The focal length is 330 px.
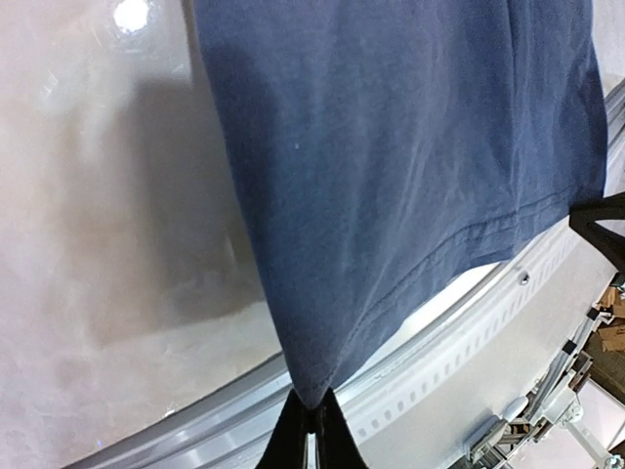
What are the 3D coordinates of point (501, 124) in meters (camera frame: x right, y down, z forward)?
(0.089, -0.049, 0.132)

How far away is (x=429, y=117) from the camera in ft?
0.37

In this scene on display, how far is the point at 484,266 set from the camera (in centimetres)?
18.2

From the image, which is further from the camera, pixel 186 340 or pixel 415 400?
pixel 415 400

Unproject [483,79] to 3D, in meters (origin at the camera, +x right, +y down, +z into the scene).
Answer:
(0.074, -0.064, 0.119)

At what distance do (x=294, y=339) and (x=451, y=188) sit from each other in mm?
92

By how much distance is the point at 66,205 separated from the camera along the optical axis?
7.5cm

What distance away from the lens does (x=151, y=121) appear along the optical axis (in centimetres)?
7.8

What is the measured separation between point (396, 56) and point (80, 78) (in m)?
0.09

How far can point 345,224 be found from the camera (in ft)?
0.36

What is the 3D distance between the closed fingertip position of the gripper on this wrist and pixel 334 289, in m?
0.04

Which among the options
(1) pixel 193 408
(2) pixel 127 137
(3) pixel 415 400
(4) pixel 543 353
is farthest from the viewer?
(4) pixel 543 353

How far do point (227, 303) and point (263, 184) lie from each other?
0.150 ft

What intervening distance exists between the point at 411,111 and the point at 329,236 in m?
0.05

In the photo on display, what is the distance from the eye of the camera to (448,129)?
0.12 meters

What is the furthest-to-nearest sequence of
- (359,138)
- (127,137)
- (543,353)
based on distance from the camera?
1. (543,353)
2. (359,138)
3. (127,137)

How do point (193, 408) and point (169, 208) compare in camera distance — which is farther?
point (193, 408)

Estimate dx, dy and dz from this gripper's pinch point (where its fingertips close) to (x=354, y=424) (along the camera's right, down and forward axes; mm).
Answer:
(28, 74, 97)

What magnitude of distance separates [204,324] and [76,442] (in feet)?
0.31

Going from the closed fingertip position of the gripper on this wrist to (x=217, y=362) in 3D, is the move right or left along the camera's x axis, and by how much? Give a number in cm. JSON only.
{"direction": "left", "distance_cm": 3.7}

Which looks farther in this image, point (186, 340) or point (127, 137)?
point (186, 340)

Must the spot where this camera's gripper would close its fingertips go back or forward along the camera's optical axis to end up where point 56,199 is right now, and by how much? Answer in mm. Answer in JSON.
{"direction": "back", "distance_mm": 20}

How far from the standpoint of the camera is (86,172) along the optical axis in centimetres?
7.5

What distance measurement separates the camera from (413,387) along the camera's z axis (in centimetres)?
20.5

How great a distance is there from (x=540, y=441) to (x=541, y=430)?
0.20m

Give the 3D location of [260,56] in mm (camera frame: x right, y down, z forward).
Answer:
(-13, -45, 78)

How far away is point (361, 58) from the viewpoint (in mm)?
90
